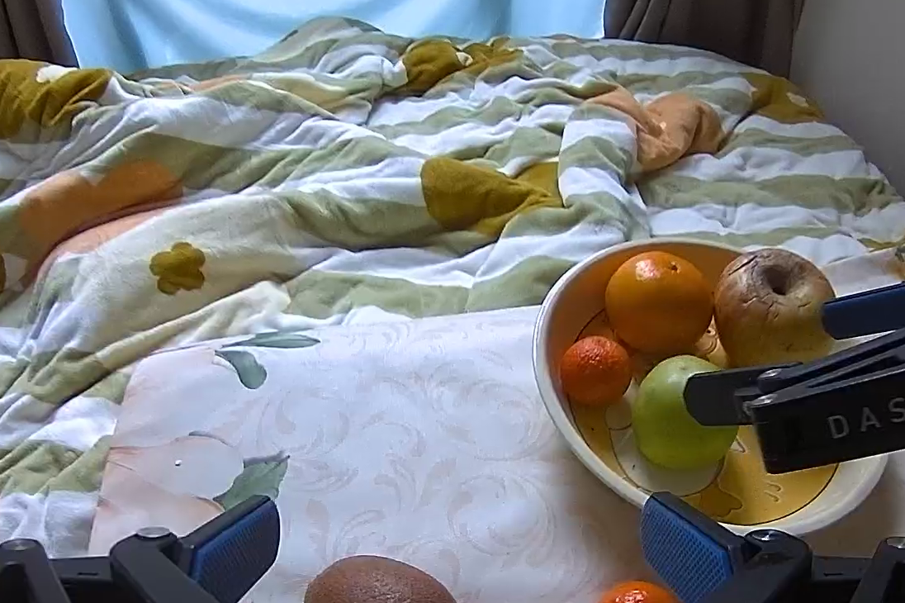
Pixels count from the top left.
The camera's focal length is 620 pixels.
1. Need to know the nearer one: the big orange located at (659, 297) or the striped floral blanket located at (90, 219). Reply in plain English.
Between the big orange located at (659, 297) and the striped floral blanket, the lens is nearest to the big orange.
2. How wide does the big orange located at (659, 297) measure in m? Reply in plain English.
The width of the big orange located at (659, 297) is 0.058 m.
